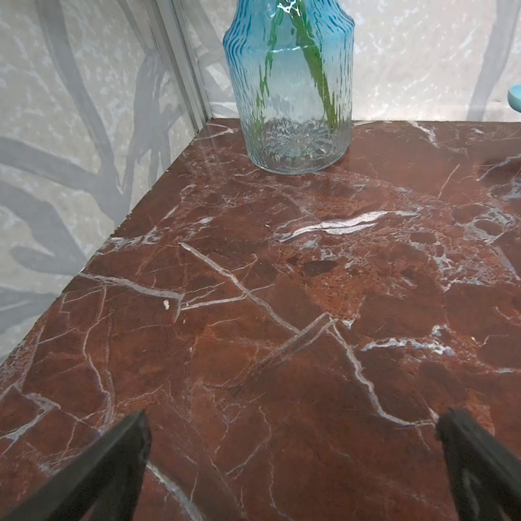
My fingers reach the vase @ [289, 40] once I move 0 inches to the left, 5 inches up and 10 inches forward.
